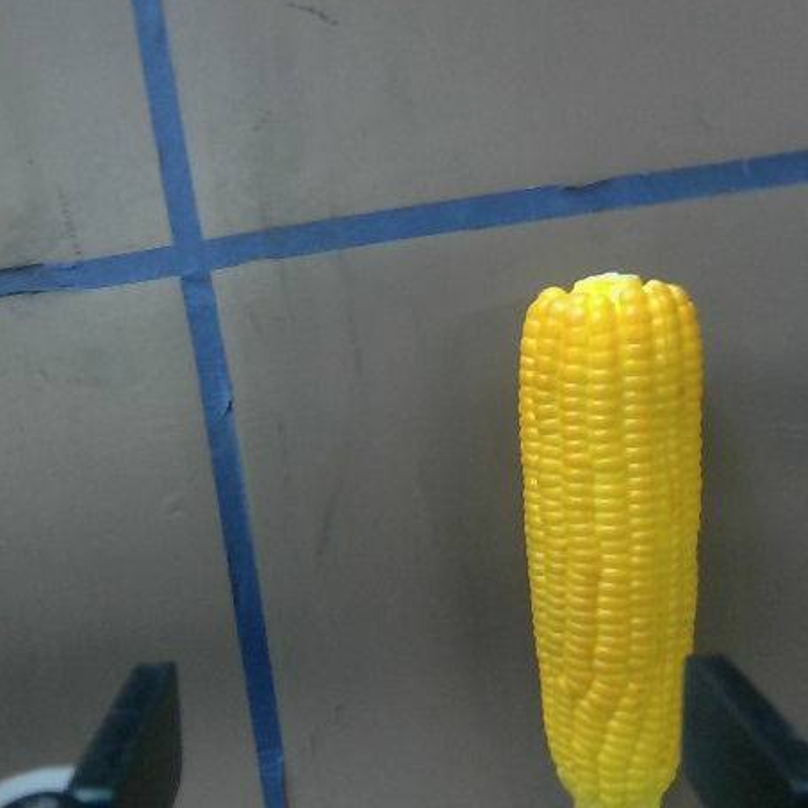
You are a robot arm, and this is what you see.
Q1. Compute the lateral displacement of the corn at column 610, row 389 from the center of the fingertips. [mm]
A1. right by 55 mm

Q2. how far in front of the tool tip is the corn, along the approach
[mm]
A2. 68 mm

